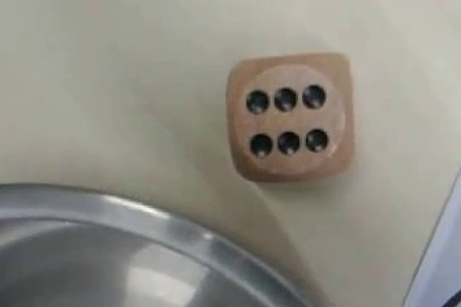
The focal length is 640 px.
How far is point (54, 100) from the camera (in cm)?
18.5
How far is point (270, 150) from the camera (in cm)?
15.2
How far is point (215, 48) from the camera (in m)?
0.18
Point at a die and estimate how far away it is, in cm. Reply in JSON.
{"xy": [291, 102], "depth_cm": 15.0}
